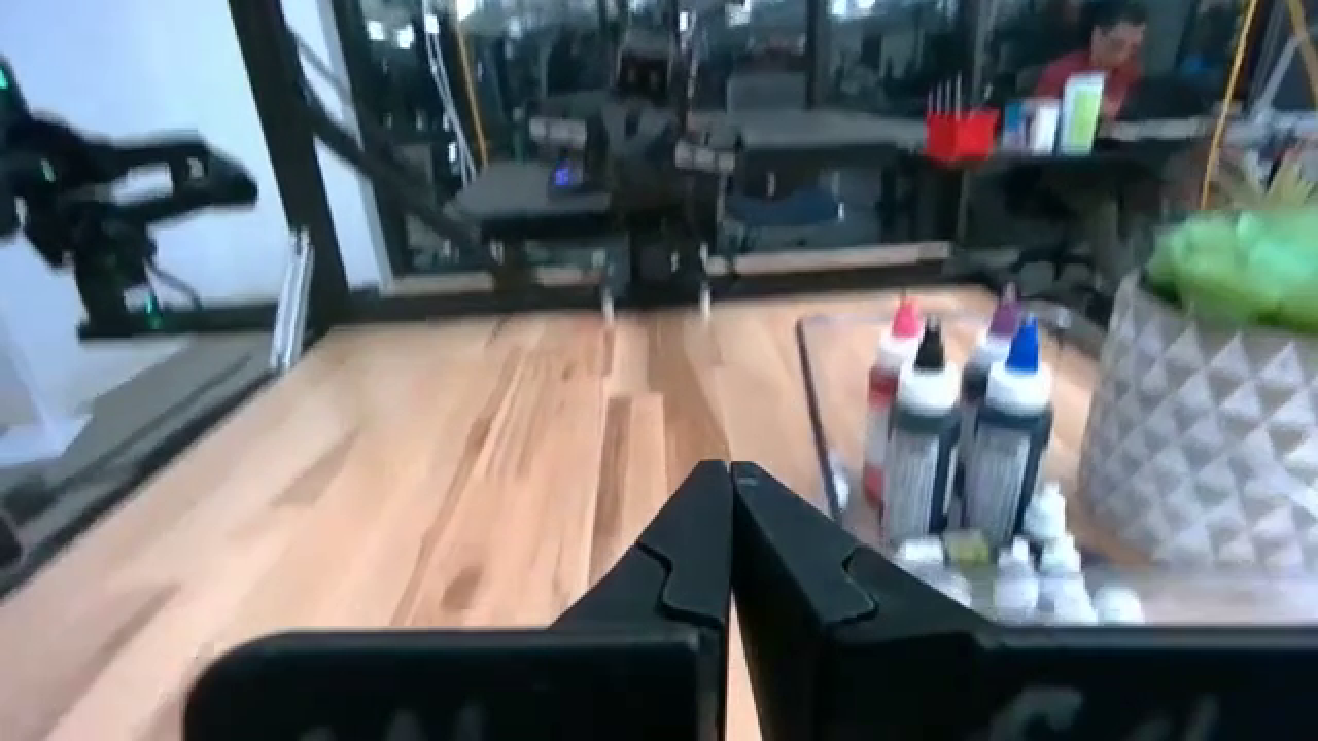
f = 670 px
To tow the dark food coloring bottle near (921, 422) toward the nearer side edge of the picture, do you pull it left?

no

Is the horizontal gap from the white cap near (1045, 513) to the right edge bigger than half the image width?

no

